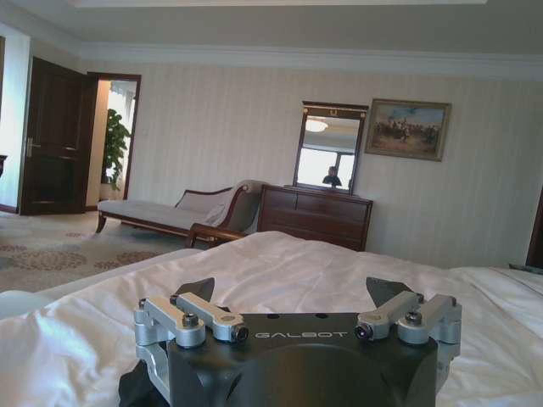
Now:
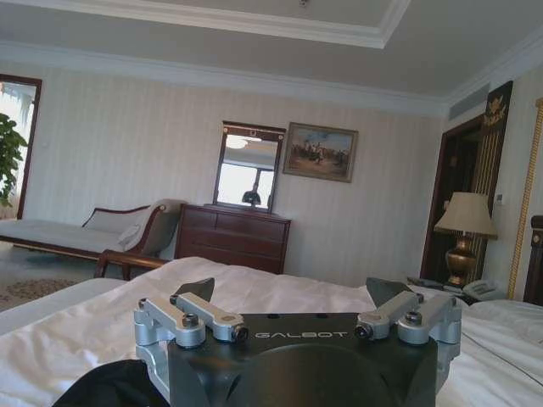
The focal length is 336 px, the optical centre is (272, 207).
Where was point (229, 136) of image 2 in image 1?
[309, 117]
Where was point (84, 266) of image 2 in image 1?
[176, 241]
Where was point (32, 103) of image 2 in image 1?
[134, 97]
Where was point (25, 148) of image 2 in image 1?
[129, 139]
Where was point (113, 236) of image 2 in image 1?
[201, 215]
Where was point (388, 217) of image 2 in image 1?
[485, 198]
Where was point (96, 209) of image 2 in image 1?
[186, 191]
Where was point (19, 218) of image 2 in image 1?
[125, 199]
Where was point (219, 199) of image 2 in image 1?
[299, 180]
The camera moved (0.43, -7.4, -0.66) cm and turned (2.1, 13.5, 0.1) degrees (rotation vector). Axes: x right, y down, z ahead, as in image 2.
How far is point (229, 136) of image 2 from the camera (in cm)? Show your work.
Match in image 1: (309, 117)
Lens distortion: small
With the camera's turn undone = (309, 117) rotated by (-2.1, -13.5, -0.1) degrees = (229, 130)
Shift in y = 130 - 136 = -6 px, too small to triangulate
Depth ≈ 374.1 cm
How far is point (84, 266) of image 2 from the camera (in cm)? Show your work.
Match in image 1: (176, 241)
Lens distortion: small
With the camera's turn undone = (176, 241) rotated by (-2.1, -13.5, -0.1) degrees = (82, 258)
Shift in y = 258 - 266 = -8 px, too small to triangulate
Depth ≈ 345.9 cm
